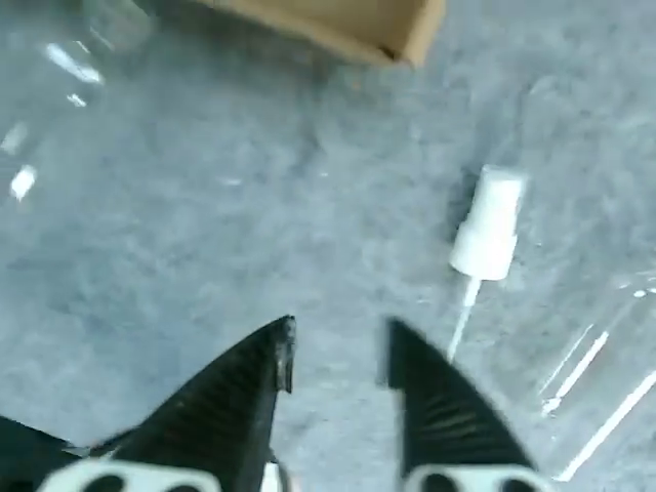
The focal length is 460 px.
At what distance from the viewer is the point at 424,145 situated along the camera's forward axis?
18.1 centimetres

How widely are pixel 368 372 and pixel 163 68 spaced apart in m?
0.162

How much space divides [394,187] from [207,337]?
0.115 meters

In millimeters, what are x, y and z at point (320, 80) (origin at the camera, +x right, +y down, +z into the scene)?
(-8, -62, 174)

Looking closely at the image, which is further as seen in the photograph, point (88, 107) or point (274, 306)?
point (274, 306)

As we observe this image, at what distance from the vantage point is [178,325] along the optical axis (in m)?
0.221

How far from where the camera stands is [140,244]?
0.670 ft

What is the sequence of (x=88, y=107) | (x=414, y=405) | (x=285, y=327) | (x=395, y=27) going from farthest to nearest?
(x=88, y=107) > (x=395, y=27) > (x=285, y=327) > (x=414, y=405)

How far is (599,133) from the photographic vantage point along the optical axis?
0.176m

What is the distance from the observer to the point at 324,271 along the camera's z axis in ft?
0.674

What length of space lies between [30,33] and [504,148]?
18.4 centimetres

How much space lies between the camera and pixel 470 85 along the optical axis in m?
0.172

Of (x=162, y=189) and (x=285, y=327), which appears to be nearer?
(x=285, y=327)

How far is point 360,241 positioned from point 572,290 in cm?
9.6

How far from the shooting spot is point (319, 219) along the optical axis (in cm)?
19.6

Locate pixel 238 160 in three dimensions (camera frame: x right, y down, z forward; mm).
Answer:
(-41, -35, 187)

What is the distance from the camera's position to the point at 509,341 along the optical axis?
0.711 feet
